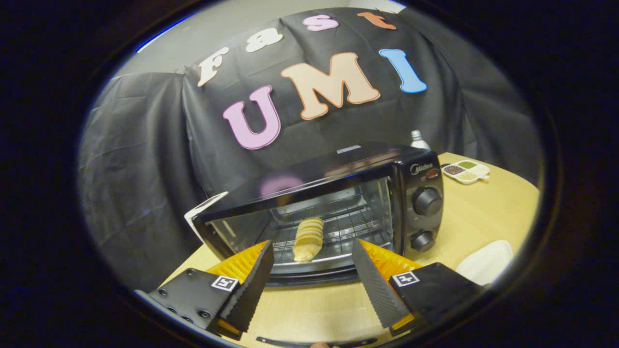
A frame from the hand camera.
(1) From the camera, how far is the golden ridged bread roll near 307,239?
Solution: 21.4 cm
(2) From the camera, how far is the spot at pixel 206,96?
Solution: 63.5 cm
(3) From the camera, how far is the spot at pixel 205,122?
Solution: 67.8 cm
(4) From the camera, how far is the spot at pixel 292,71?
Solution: 51.4 cm
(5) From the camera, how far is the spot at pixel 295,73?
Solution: 51.7 cm
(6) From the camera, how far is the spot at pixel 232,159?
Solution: 72.1 cm
